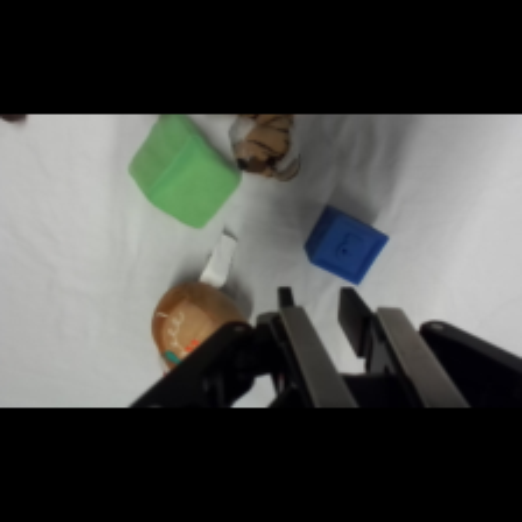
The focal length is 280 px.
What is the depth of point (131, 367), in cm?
37.7
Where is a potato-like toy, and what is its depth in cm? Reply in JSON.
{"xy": [192, 320], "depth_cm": 26.6}
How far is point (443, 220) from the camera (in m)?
0.300
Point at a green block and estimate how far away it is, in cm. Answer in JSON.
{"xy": [185, 171], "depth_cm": 25.2}
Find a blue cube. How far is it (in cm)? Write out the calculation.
Pixel: (346, 245)
Opposite edges: (330, 271), (358, 219)
Span in pixels = sqrt((358 - 330)**2 + (271 - 219)**2) = 59 px
Physical span ~ 5.3 cm
Depth = focal length * physical span / span in pixels = 280 * 5.3 / 59 = 25.2 cm
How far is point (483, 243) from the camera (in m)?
0.306
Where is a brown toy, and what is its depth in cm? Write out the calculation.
Pixel: (264, 143)
Opposite edges: (229, 147), (294, 147)
Span in pixels = 294 - 229 = 65 px
Physical span ~ 5.8 cm
Depth = focal length * physical span / span in pixels = 280 * 5.8 / 65 = 25.0 cm
